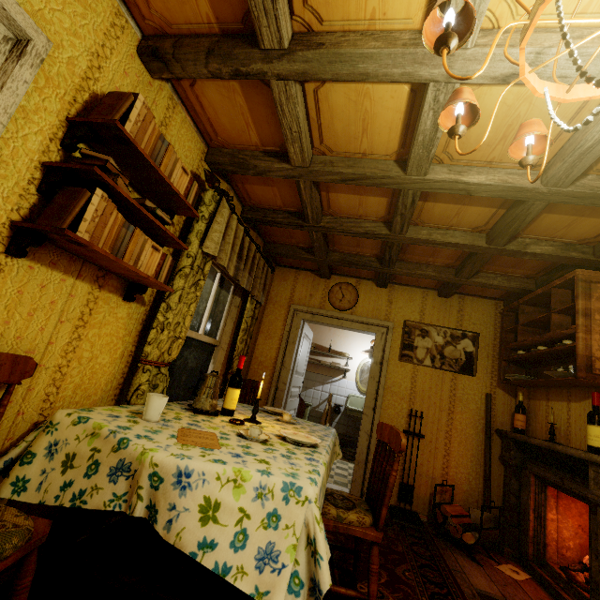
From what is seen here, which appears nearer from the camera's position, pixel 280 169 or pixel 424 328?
pixel 280 169

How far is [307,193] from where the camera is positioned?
2619 mm

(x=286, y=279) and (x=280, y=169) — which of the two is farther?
(x=286, y=279)

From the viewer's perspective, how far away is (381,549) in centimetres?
264

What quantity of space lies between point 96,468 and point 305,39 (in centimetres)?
218

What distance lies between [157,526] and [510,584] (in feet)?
10.5

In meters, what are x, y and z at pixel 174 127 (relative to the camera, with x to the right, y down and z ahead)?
(-0.87, -1.20, 2.08)

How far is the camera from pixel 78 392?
1.71 m

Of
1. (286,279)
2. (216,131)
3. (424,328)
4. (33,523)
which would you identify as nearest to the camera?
(33,523)

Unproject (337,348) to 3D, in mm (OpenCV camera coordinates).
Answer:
(857, 1117, 6941)

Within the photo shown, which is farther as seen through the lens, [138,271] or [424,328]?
[424,328]

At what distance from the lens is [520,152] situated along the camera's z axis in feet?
4.44

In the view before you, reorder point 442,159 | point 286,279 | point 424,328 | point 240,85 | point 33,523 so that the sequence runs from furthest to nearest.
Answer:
point 286,279, point 424,328, point 442,159, point 240,85, point 33,523

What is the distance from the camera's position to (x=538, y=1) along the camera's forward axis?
86cm

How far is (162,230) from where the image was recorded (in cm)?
176

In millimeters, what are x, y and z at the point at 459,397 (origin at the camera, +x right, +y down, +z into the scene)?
(2070, 1256, 3885)

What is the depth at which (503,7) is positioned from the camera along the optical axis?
1250 mm

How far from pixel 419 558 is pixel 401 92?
11.9 feet

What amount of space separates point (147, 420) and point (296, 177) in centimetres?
199

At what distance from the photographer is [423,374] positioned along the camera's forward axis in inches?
159

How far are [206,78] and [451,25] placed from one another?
4.47 feet

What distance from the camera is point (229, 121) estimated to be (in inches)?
85.9

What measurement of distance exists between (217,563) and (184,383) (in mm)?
2020
